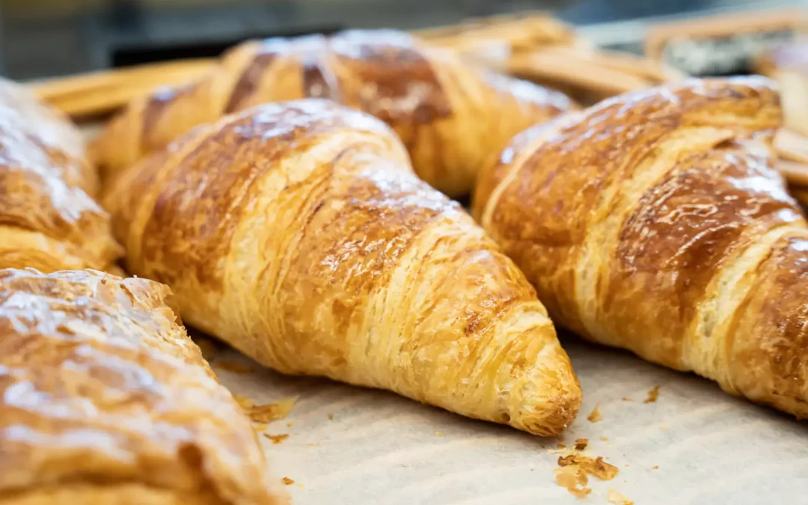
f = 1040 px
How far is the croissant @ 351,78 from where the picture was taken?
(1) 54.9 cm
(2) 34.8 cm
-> 2
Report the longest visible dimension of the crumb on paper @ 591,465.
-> 1.4 cm
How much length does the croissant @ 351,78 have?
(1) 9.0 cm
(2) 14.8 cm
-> 2
